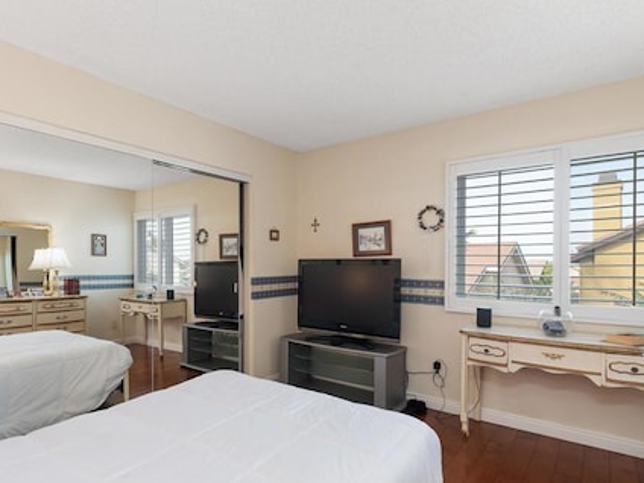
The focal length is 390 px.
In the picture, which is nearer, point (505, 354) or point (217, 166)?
point (505, 354)

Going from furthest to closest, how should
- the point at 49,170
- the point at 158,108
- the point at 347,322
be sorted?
1. the point at 347,322
2. the point at 158,108
3. the point at 49,170

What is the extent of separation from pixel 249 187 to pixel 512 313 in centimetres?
255

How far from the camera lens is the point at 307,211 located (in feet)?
14.5

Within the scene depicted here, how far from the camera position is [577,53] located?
258 centimetres

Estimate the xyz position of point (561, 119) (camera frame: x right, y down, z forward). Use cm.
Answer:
(174, -89, 317)

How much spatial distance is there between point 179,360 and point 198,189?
4.98ft

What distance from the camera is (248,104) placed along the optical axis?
3.12 m

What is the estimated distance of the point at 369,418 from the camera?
174 cm

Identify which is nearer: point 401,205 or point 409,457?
point 409,457

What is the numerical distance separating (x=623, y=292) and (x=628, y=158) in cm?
91

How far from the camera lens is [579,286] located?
3.05 meters

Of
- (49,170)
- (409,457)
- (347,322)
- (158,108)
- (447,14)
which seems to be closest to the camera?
(409,457)

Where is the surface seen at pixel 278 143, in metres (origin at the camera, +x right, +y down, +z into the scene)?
(-0.48, -1.01, 4.17)

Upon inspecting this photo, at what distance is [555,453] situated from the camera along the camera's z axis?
9.18 feet

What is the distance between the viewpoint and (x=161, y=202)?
10.3ft

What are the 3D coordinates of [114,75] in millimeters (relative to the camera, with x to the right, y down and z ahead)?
(-1381, -1092, 2571)

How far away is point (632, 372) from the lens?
251 centimetres

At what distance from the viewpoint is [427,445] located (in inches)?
64.7

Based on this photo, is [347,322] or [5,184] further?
[347,322]

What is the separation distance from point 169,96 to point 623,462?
13.2 ft

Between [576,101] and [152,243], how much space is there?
338 centimetres

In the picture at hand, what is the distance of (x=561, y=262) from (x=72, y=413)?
11.8 ft
